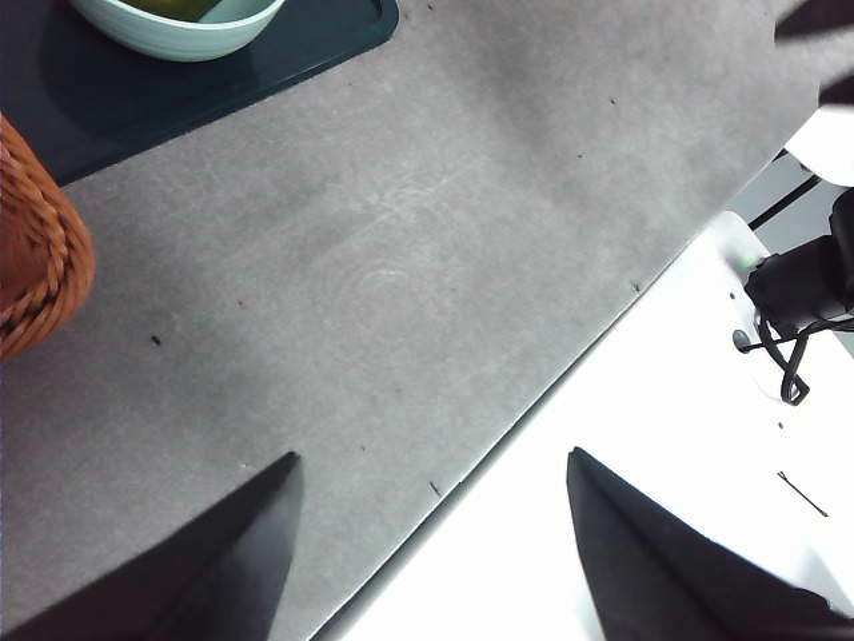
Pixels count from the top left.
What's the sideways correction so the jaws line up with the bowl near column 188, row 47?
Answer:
left 4.9 inches
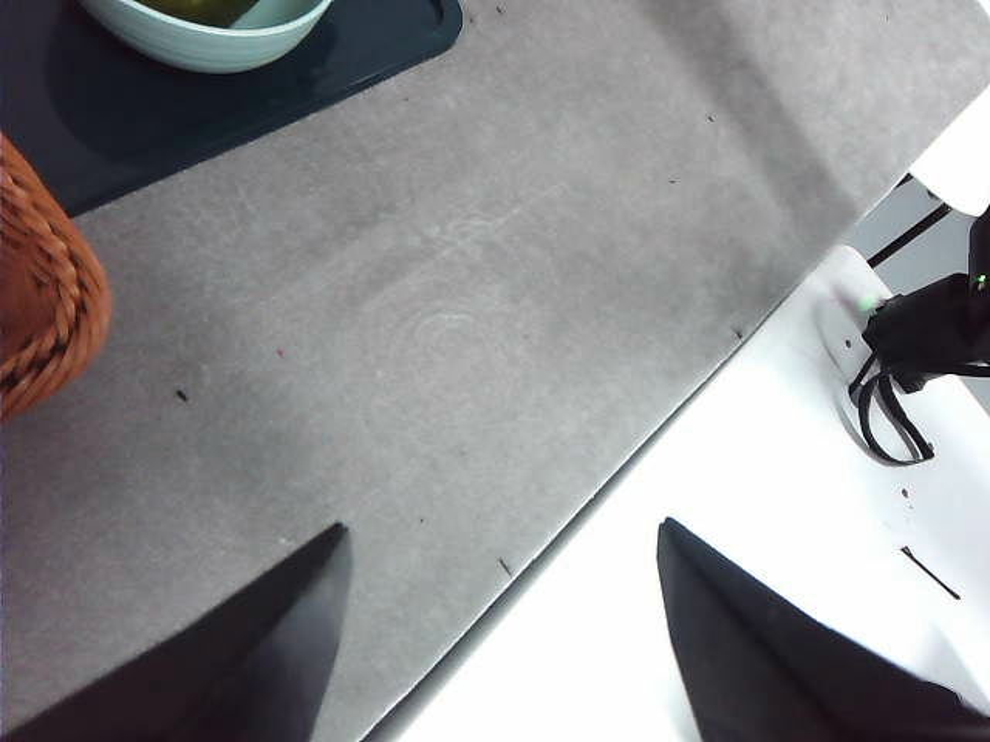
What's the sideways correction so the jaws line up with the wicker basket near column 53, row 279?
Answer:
left 5.6 inches
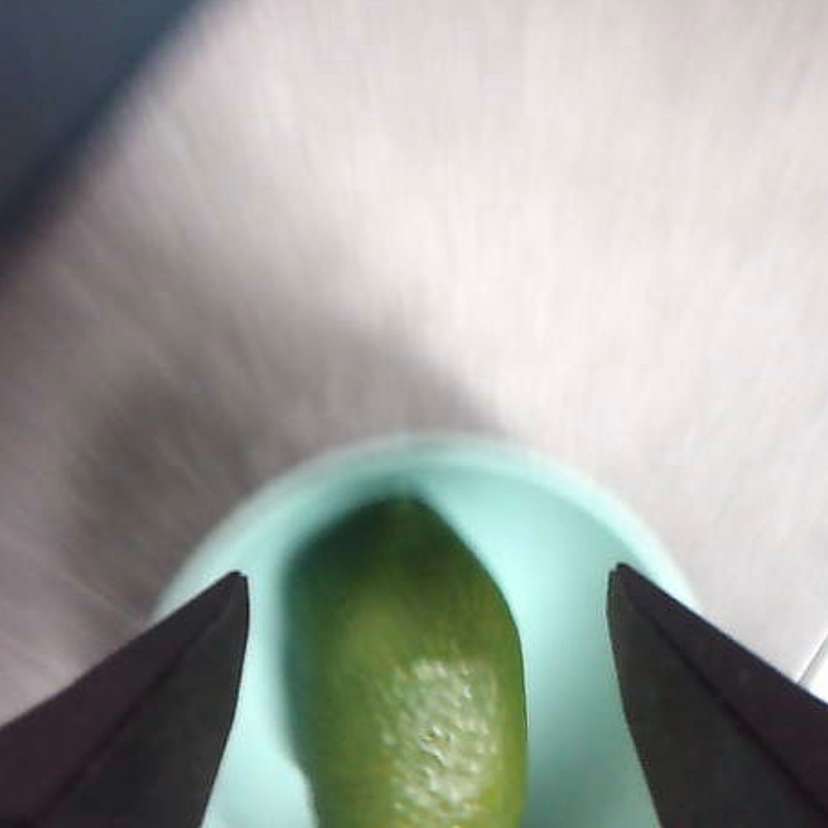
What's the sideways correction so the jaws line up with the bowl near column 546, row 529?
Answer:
right 1.1 inches
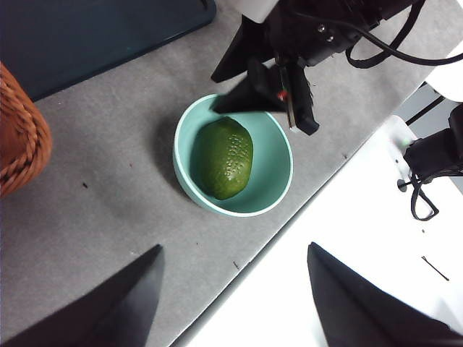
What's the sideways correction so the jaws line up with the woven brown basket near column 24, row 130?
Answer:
left 5.6 inches
